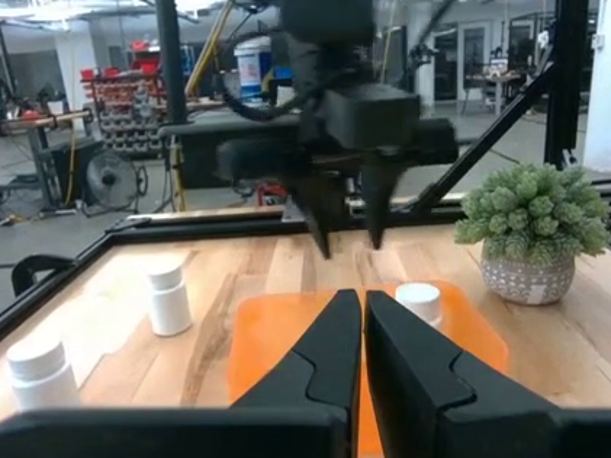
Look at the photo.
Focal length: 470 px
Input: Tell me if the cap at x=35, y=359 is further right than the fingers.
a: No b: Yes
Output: a: No
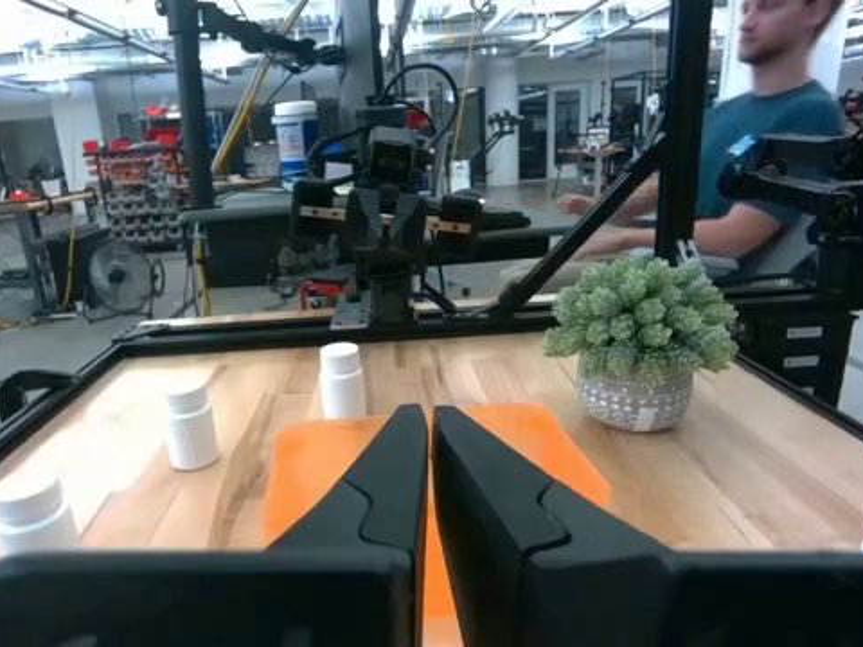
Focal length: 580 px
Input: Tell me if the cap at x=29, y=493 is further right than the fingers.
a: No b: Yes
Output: a: No
